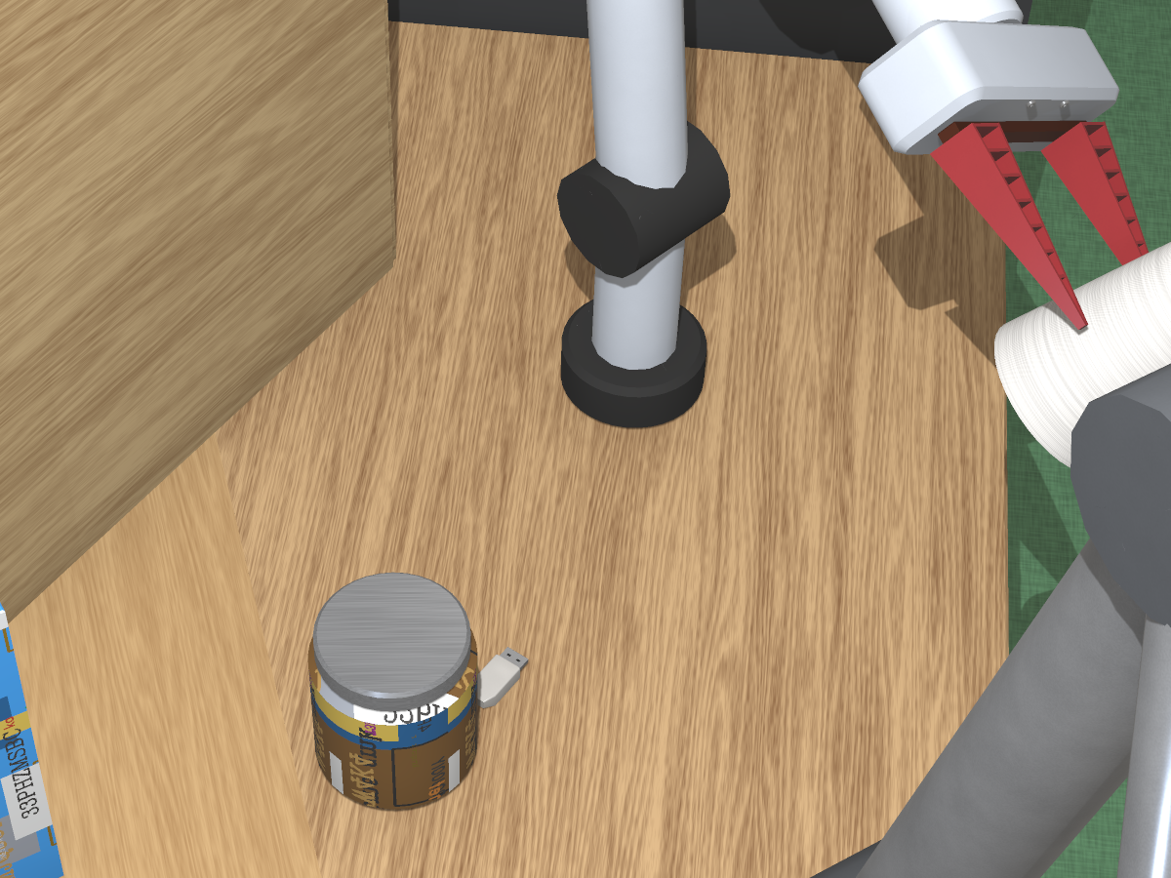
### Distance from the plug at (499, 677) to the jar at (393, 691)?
roughly 0.13 m

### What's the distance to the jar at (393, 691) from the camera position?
roughly 1.30 m

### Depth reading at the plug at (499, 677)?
roughly 1.43 m

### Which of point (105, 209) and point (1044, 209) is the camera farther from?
point (1044, 209)

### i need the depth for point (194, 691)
roughly 1.43 m

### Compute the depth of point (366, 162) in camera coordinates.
roughly 1.55 m

